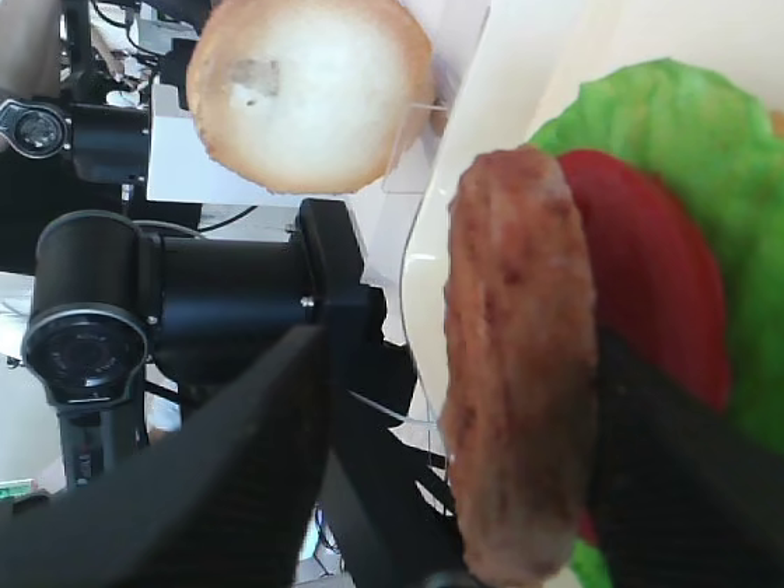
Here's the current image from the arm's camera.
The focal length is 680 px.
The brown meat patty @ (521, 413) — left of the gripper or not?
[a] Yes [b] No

b

